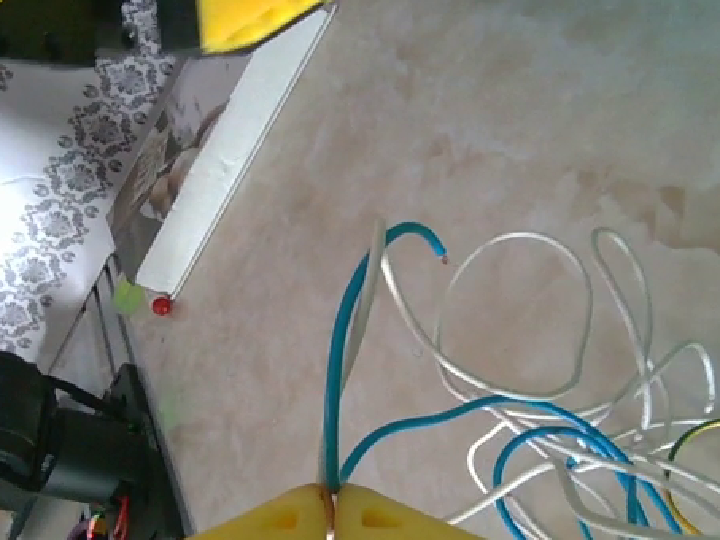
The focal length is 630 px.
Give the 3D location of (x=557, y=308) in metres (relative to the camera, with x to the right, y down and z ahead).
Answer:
(0.074, 0.015, 0.238)

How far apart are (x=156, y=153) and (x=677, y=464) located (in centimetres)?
50.1

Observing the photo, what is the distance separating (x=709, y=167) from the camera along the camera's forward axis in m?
0.215

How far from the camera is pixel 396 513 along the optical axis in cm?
8.0

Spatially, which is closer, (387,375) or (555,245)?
(555,245)

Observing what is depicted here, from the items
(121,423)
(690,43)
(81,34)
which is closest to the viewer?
(81,34)

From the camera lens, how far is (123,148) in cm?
66.9

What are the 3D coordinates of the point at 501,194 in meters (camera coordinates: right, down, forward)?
(0.062, -0.033, 0.281)

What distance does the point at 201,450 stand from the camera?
0.394 m

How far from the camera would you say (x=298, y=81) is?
0.488 m

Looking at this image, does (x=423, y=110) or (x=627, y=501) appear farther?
(x=423, y=110)

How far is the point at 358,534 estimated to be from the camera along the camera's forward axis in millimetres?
75

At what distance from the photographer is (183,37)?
182 millimetres

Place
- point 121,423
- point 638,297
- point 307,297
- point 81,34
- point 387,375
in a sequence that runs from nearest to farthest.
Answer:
1. point 81,34
2. point 638,297
3. point 387,375
4. point 307,297
5. point 121,423

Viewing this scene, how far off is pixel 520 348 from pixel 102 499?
0.327 meters

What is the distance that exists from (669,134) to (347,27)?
0.941ft

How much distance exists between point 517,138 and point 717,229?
4.06 inches

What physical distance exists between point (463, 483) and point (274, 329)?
6.92 inches

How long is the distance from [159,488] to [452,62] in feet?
1.048

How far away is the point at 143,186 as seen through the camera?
56.1 cm

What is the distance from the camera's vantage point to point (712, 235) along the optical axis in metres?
0.205

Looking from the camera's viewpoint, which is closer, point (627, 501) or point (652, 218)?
point (627, 501)

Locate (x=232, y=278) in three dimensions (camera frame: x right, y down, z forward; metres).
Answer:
(-0.092, 0.006, 0.449)
